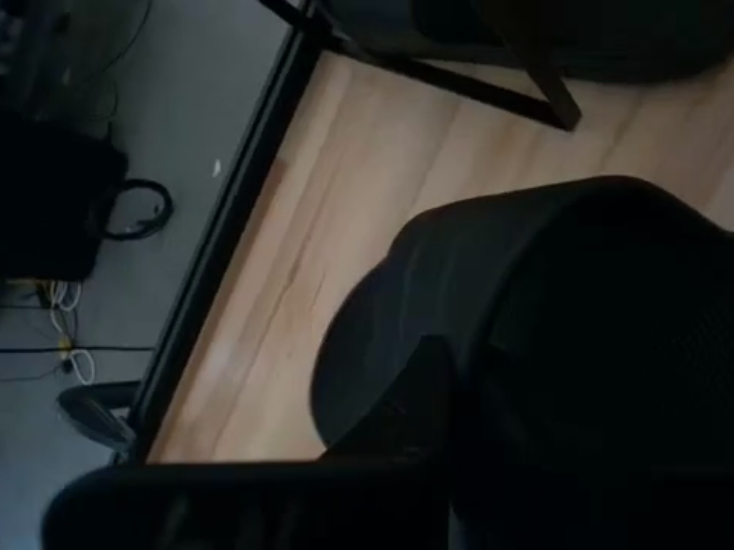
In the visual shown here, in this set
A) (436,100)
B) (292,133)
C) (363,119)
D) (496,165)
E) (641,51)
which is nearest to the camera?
(641,51)

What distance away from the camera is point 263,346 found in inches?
14.26

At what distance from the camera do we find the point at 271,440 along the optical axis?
13.63 inches

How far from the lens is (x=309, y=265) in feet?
1.14

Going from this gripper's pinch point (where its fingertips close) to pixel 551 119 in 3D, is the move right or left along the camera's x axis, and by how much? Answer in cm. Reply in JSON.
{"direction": "right", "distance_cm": 7.8}

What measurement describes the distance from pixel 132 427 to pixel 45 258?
2041 millimetres

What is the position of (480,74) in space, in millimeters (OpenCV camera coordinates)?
(67, -118, 287)

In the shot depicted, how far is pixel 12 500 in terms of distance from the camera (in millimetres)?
2385

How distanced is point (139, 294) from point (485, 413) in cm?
213.4

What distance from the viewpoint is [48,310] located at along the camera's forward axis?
7.885ft

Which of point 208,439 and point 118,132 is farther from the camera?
point 118,132

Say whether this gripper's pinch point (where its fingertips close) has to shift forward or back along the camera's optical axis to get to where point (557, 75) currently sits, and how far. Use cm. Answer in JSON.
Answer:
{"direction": "forward", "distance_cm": 13.1}

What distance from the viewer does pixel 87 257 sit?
2233mm

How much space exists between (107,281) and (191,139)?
2.340ft

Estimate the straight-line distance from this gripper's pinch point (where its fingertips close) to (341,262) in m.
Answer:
0.23

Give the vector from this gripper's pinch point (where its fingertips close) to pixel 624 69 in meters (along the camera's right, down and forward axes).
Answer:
(0.104, -0.119, 0.120)

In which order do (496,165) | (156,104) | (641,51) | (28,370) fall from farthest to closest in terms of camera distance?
1. (28,370)
2. (156,104)
3. (496,165)
4. (641,51)

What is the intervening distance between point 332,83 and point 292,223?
0.10 metres

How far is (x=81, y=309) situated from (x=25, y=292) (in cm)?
28.7

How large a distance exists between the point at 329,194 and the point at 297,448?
0.17 meters

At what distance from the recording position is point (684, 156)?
21.7 centimetres

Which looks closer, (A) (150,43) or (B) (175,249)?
(B) (175,249)

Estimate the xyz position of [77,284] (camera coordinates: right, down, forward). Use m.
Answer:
(-1.271, 0.044, 2.285)

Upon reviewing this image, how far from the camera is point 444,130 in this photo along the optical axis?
0.970 ft

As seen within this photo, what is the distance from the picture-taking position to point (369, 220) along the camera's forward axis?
0.32m

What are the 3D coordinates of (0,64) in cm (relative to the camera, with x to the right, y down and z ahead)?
(-168.6, -97.2, 243.3)
